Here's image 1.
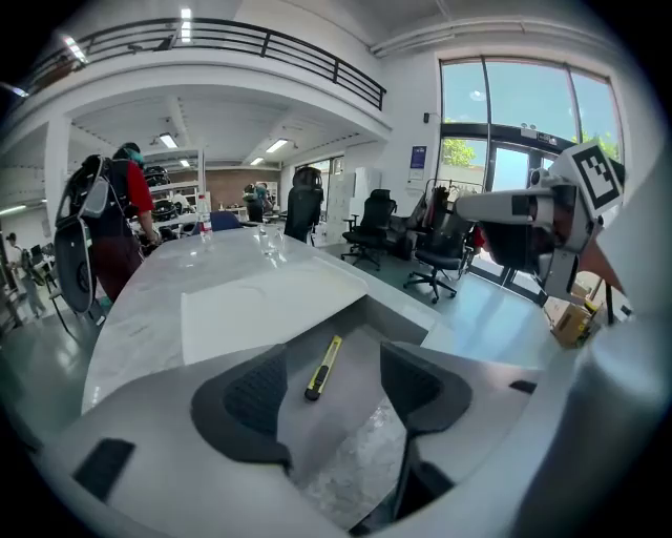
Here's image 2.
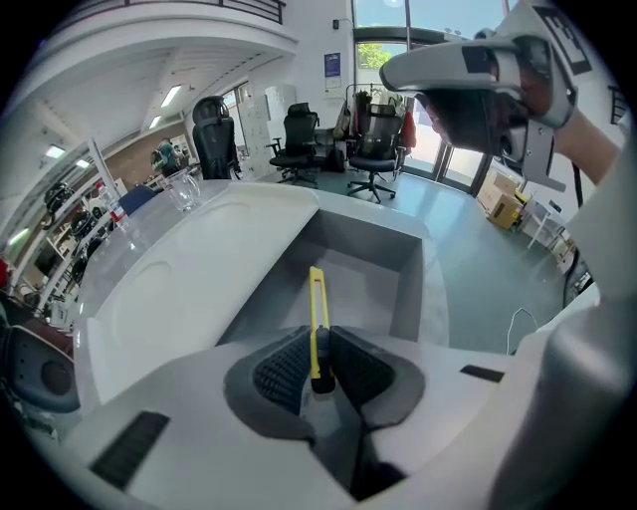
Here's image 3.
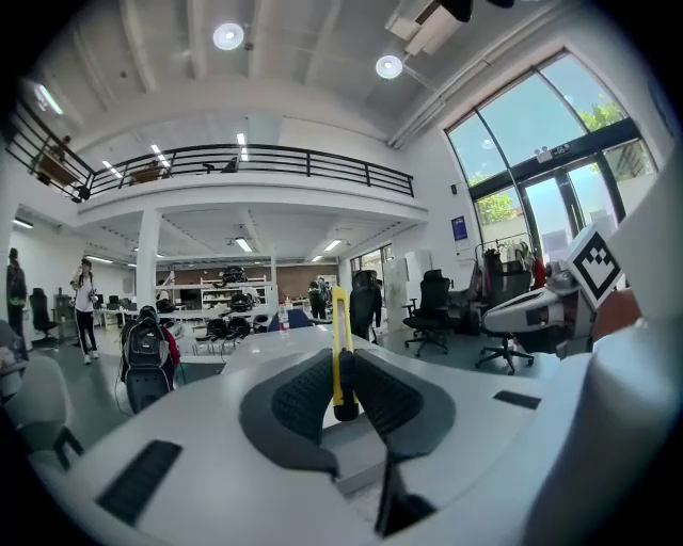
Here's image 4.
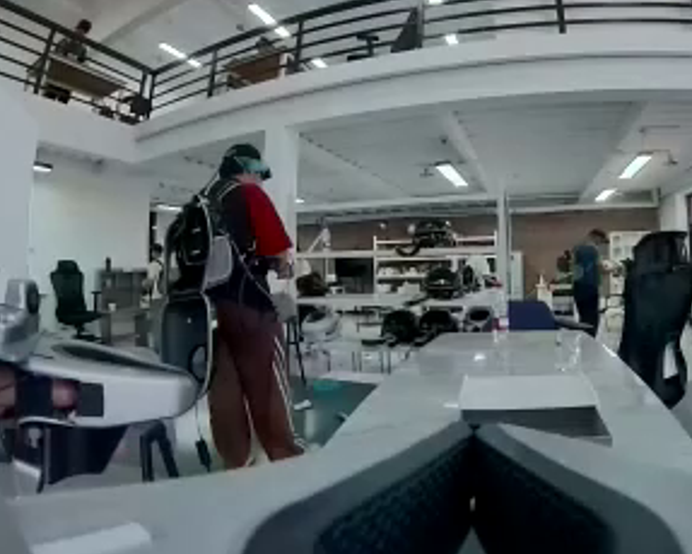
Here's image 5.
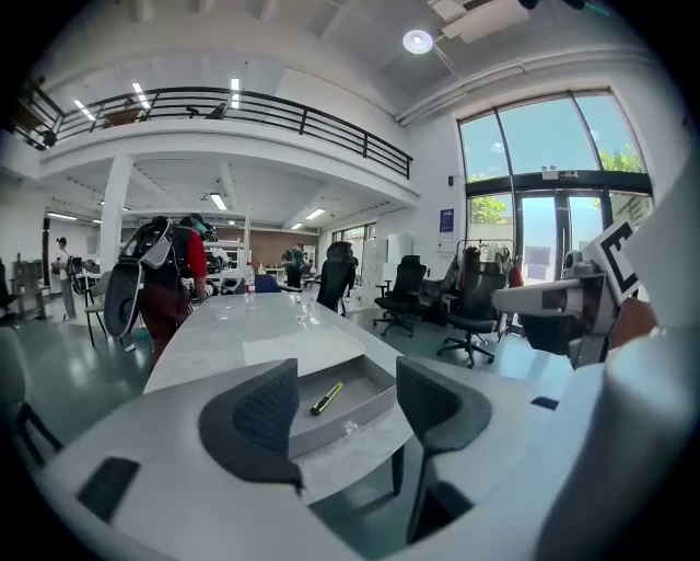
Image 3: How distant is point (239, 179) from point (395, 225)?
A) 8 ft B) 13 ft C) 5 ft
B

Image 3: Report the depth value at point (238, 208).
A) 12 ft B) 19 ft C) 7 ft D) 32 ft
C

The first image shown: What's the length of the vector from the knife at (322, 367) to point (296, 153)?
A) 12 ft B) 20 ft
B

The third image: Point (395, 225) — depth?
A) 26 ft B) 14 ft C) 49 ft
B

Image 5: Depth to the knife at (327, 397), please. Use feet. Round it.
1 ft

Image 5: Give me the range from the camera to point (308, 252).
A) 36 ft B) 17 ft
B

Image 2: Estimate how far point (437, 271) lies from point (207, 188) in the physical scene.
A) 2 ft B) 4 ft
A

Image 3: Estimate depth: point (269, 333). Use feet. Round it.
3 ft

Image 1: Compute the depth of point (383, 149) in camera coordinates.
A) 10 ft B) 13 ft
A

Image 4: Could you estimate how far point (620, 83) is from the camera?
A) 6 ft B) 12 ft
A

